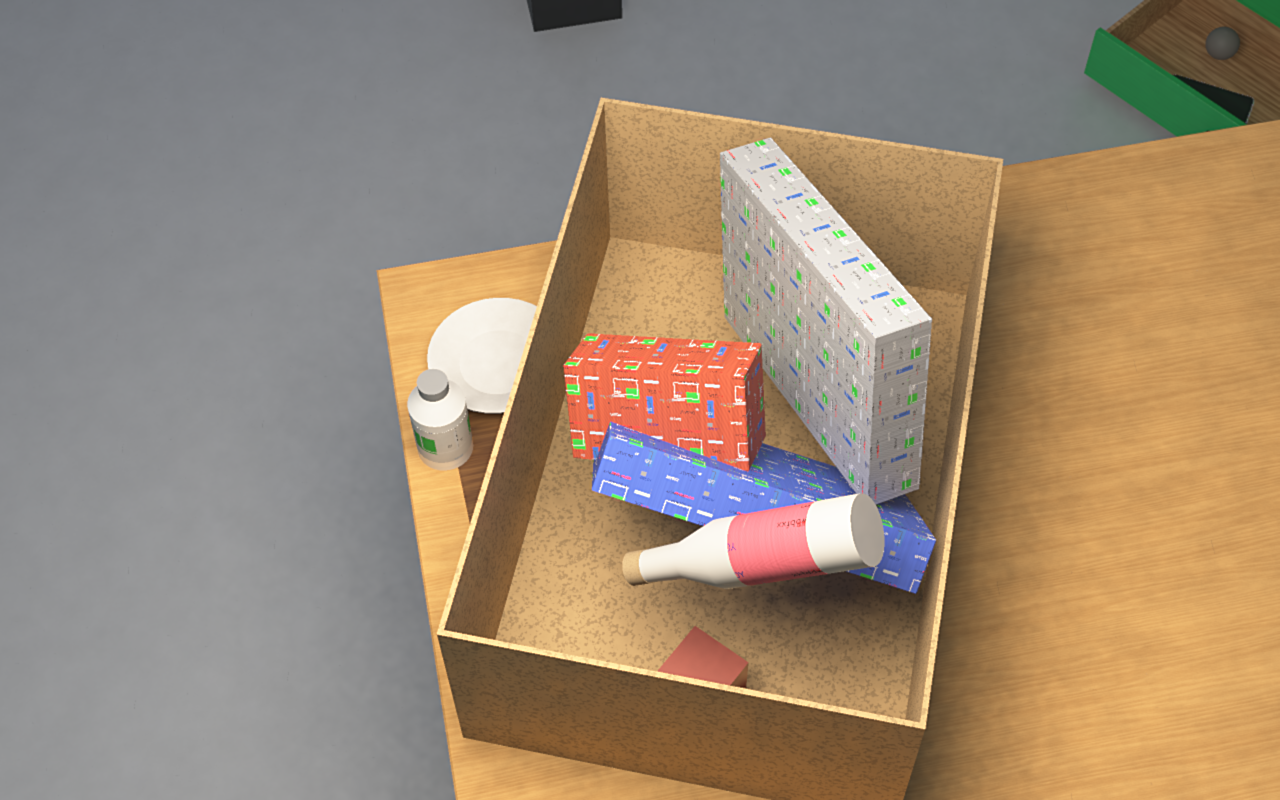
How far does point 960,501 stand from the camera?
69.10 inches

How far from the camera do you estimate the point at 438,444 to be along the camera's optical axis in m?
1.740

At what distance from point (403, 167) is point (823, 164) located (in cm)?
135.6

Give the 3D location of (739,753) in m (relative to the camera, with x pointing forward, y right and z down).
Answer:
(1.515, 0.085, 0.303)

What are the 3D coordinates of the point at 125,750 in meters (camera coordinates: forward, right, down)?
(2.418, -0.705, 0.480)

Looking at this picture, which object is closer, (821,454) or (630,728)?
(630,728)

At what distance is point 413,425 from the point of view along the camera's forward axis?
1.733 m

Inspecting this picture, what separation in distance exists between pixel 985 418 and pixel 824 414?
0.939 feet

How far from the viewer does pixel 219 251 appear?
9.472 feet

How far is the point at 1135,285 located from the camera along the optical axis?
189.7 centimetres

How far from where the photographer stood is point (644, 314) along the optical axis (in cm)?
188.1

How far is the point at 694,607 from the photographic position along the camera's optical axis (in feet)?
5.552

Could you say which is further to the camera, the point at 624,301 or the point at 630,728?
the point at 624,301

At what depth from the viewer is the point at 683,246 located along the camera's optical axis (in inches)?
75.77

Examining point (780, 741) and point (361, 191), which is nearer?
point (780, 741)

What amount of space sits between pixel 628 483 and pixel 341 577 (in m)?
1.142

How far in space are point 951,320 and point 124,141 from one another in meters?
1.707
